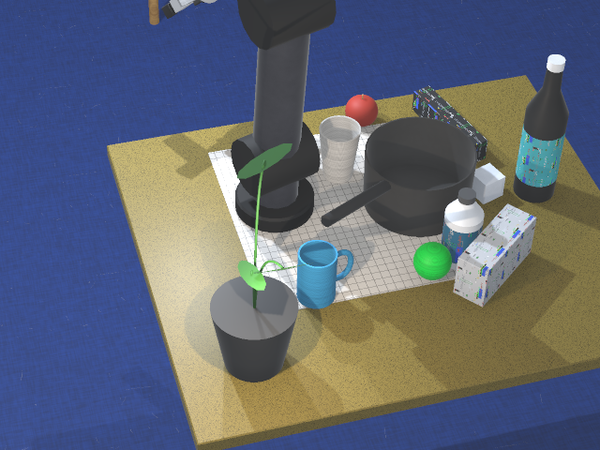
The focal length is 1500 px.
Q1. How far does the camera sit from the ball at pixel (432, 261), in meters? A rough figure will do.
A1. about 2.6 m

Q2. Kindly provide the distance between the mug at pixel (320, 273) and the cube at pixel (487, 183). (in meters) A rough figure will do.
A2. about 0.4 m

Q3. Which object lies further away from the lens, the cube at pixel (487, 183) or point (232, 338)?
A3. the cube at pixel (487, 183)

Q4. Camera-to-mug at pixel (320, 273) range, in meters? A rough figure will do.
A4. about 2.5 m

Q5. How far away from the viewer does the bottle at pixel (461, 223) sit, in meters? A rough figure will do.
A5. about 2.5 m

